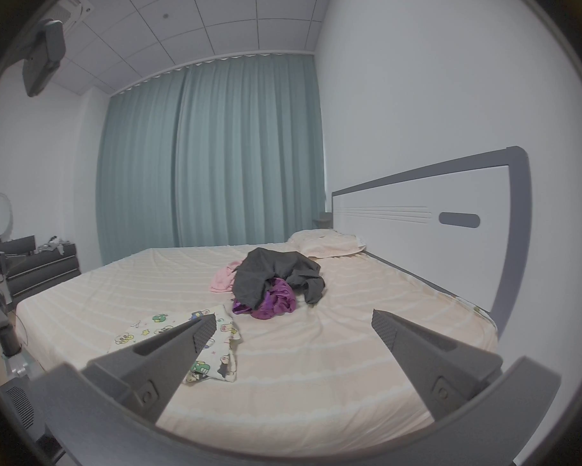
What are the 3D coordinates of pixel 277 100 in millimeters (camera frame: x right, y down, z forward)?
(-162, -1573, 1656)

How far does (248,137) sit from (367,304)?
1897 millimetres

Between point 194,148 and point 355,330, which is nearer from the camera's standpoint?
point 355,330

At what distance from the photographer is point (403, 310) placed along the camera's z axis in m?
0.42

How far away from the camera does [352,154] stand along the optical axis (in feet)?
3.68

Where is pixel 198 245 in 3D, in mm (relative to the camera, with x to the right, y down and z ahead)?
(-1054, 138, 1733)

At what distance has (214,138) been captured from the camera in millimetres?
1629

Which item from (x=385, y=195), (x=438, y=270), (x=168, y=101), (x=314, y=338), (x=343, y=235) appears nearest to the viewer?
(x=314, y=338)

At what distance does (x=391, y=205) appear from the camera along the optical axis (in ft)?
2.42

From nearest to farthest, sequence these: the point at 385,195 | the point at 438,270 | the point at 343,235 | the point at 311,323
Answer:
the point at 311,323 < the point at 438,270 < the point at 385,195 < the point at 343,235

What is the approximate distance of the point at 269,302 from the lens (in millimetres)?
455

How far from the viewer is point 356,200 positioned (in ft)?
3.66

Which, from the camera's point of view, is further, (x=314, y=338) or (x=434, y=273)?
(x=434, y=273)

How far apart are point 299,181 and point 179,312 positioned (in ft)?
5.52

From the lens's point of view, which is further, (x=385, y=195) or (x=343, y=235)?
(x=343, y=235)

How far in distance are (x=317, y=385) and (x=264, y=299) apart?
10.79 inches

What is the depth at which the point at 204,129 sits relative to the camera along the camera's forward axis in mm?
1596

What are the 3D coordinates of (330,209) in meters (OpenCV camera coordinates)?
(0.429, -0.253, 1.747)

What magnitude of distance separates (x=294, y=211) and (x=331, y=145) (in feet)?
2.66

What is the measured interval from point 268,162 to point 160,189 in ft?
4.29

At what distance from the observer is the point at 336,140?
140.0 centimetres

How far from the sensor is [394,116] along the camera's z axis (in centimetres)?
61.6

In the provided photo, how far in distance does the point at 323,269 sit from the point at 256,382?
2.086 feet
